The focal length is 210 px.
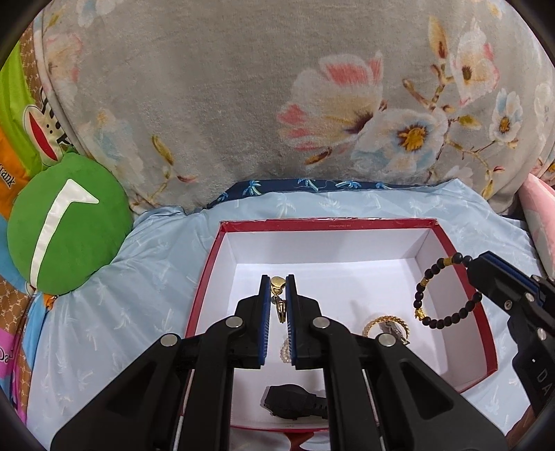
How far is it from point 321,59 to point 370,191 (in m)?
0.258

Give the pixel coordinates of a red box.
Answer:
[467,278]

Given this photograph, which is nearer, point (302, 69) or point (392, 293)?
point (302, 69)

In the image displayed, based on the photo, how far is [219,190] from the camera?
1.419ft

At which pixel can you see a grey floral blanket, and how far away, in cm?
[243, 104], 29.0 cm

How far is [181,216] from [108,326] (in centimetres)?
27.5

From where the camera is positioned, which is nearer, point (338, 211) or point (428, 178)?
point (338, 211)

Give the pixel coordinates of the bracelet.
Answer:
(447, 319)

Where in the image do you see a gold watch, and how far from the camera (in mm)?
[387, 326], 234 mm

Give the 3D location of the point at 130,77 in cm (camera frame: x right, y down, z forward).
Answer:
(-23.8, -23.9, 21.9)

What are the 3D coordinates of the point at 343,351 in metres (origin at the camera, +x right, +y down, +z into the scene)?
(0.022, 0.043, 0.061)

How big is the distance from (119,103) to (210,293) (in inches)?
13.95

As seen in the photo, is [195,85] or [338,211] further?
[338,211]

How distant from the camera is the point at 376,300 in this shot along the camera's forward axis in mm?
275

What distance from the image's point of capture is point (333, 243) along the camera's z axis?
0.301 meters

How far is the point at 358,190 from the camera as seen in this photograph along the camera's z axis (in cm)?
38.8

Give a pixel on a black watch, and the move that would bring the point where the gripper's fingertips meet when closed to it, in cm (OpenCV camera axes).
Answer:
(295, 402), offset (1.9, 14.8, 3.3)

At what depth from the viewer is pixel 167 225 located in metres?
0.405

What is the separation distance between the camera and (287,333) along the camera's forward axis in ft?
0.826

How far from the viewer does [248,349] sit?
0.069 m

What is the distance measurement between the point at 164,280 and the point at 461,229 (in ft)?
1.942

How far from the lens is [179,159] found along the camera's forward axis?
36.0 centimetres

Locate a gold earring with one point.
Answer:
(275, 292)
